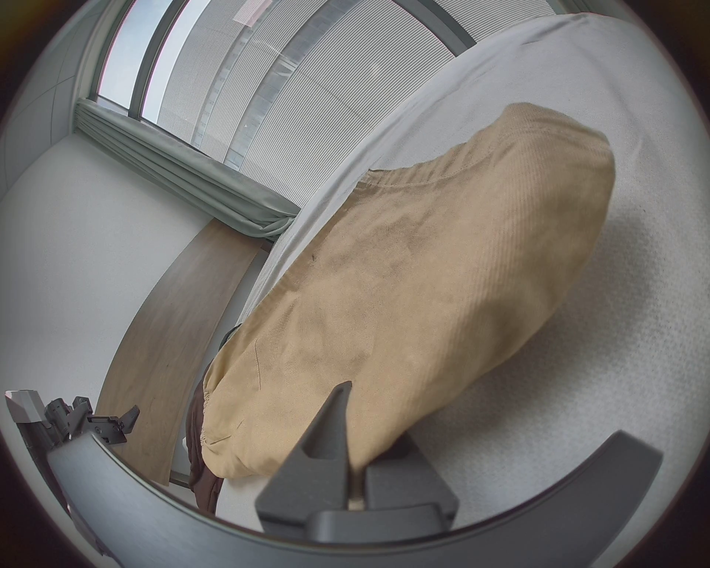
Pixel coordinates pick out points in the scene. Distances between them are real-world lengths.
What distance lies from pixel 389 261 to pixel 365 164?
0.32m

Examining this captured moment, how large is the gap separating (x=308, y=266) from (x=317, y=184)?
1041 mm

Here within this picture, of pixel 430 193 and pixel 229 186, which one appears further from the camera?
pixel 229 186

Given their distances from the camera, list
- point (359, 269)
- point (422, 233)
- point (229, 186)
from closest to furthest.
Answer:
point (422, 233)
point (359, 269)
point (229, 186)

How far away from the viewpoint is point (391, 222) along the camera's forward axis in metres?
0.13

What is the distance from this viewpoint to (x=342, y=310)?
128 millimetres

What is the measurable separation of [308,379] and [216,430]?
0.20 meters

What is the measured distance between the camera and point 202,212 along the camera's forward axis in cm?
104.2

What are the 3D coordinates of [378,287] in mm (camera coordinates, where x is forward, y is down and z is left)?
(113, 2, -14)

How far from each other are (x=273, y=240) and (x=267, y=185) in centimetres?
37.2

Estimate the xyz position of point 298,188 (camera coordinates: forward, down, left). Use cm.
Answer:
(110.8, -60.2, 34.7)

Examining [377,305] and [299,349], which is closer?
[377,305]

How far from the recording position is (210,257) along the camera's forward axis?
0.95 metres

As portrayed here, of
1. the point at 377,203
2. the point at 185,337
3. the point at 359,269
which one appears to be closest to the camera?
the point at 359,269

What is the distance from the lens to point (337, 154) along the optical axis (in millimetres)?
944

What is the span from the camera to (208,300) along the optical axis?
845mm

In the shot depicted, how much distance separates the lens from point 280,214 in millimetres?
1129

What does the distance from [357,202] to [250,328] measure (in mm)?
236

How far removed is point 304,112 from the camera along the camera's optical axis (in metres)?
0.78

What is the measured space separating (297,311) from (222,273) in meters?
1.03

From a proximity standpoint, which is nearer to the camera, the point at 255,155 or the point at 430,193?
the point at 430,193

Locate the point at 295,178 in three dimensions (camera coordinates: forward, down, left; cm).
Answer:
(105.9, -65.0, 35.9)

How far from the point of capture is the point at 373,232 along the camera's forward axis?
0.488ft
